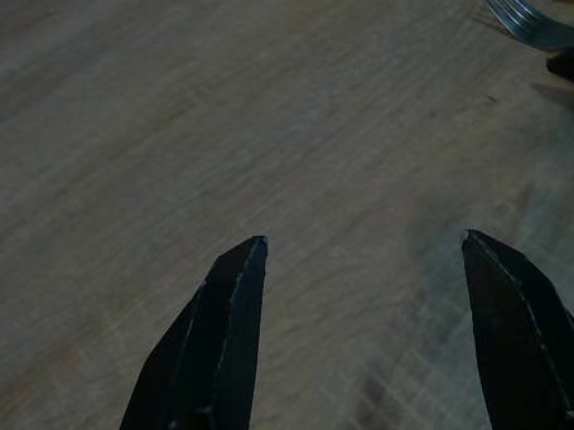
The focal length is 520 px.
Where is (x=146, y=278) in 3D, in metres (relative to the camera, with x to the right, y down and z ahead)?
(-0.062, 0.028, 0.233)

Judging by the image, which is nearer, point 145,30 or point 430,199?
point 430,199

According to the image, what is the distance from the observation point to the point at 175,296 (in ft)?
0.74

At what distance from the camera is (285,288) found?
215 mm

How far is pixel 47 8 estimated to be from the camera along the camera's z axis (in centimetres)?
38.0

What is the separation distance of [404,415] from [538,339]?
0.387ft

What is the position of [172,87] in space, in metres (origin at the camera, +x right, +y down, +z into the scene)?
(-0.067, -0.075, 0.301)

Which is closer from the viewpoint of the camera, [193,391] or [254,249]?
[193,391]

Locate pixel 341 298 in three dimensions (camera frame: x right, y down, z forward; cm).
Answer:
(2.2, 3.3, 20.8)

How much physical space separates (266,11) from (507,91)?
161 millimetres

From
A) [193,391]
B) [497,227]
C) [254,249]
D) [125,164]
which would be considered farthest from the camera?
[125,164]

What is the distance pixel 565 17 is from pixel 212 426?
0.947 ft

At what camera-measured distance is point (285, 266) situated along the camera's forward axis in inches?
8.66

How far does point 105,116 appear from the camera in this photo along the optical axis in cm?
29.9

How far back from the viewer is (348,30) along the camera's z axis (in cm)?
29.6

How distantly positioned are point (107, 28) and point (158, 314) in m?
0.22

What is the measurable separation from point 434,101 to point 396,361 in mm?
132

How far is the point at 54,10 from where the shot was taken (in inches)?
14.78

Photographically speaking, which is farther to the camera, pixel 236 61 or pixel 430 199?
pixel 236 61

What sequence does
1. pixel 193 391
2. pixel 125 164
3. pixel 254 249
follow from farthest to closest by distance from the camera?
pixel 125 164 > pixel 254 249 > pixel 193 391

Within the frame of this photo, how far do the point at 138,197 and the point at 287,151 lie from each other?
7.7cm

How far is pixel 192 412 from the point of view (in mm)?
67

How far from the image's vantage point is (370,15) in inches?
11.78
